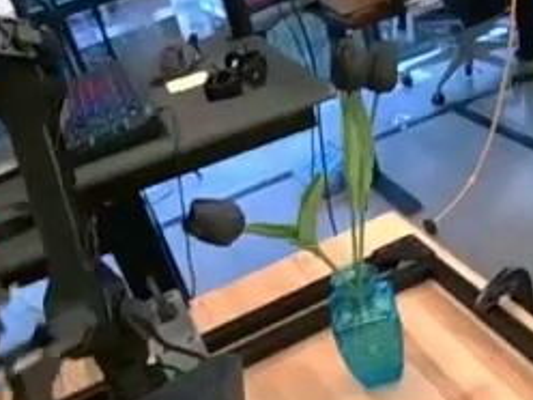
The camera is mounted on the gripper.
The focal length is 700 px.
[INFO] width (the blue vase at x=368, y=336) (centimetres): 7
